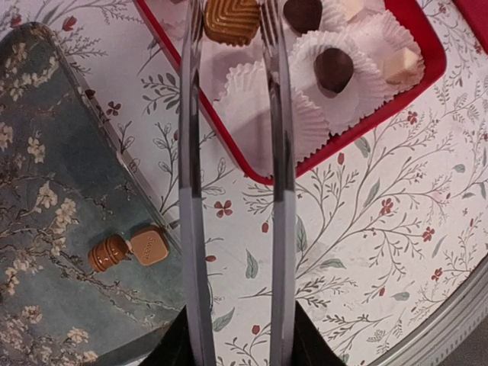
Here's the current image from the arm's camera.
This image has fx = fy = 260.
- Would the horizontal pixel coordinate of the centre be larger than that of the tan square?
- yes
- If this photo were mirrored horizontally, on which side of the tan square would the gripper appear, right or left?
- left
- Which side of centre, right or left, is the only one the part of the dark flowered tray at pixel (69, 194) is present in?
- left
